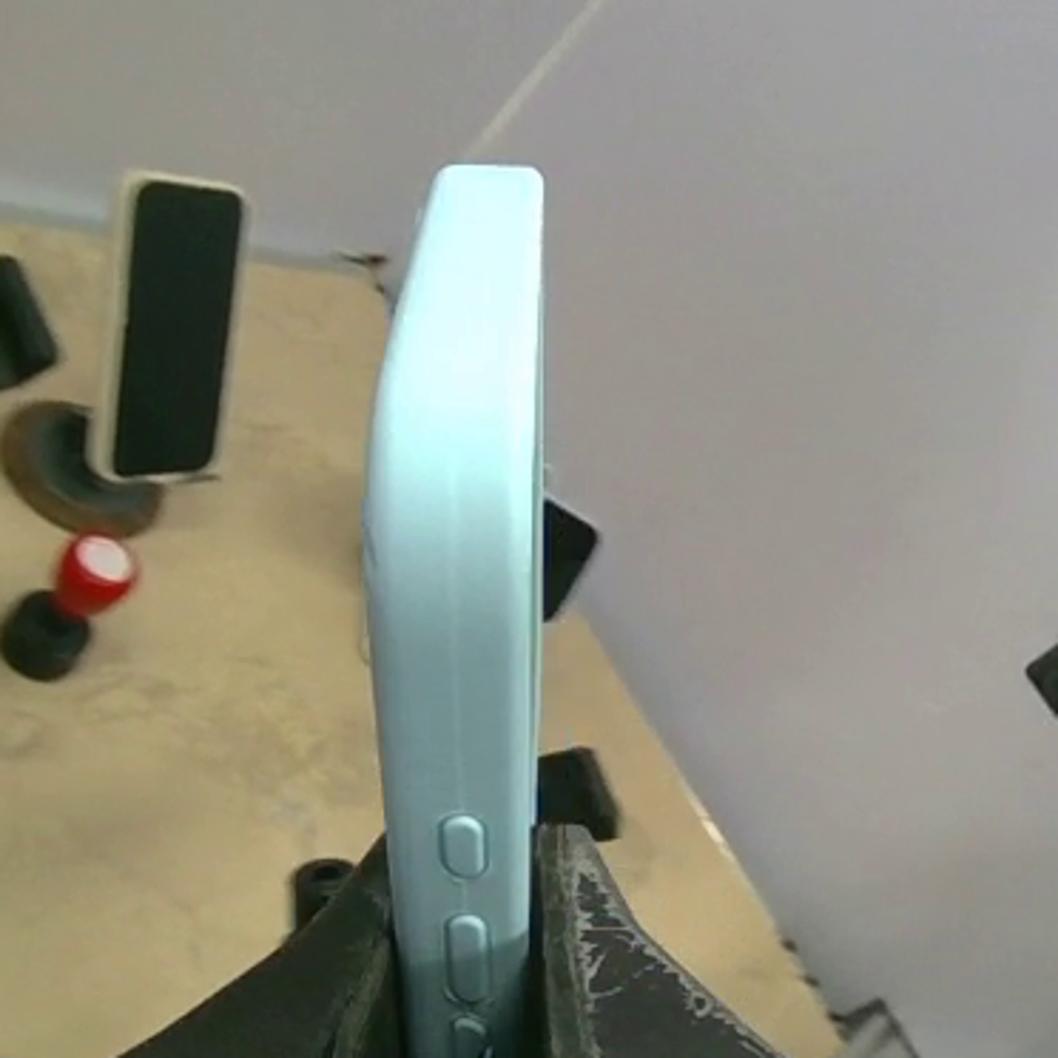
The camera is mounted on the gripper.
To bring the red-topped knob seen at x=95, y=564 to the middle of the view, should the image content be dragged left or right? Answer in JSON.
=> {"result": "right"}
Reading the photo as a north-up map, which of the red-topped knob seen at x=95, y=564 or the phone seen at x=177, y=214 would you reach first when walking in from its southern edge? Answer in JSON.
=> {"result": "the red-topped knob"}
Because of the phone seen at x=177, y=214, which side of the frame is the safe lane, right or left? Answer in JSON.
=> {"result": "right"}
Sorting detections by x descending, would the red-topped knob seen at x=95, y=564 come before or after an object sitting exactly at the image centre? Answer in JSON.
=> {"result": "after"}
